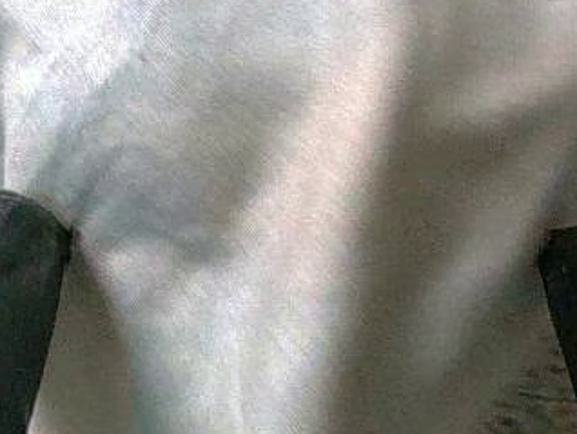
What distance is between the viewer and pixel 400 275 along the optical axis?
0.09 metres

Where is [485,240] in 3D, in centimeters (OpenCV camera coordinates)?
(2.4, 0.3, 9.3)

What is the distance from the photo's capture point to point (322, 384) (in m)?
0.08

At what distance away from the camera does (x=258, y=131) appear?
3.41 inches

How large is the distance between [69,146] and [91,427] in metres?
0.04

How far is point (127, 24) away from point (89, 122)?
1.3 cm

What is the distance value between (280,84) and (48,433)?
6.1 cm

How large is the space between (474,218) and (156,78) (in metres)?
0.04

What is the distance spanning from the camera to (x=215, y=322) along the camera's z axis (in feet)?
0.30

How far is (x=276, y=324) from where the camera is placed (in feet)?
0.28

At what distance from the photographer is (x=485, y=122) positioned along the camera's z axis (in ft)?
0.29

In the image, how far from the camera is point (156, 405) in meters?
0.10

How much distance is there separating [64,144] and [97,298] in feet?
0.07

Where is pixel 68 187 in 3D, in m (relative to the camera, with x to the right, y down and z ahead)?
(-0.029, -0.004, 0.094)

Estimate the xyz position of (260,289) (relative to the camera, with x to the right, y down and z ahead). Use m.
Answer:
(-0.003, 0.008, 0.087)

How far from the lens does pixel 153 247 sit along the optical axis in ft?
0.31

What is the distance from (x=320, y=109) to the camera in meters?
0.08
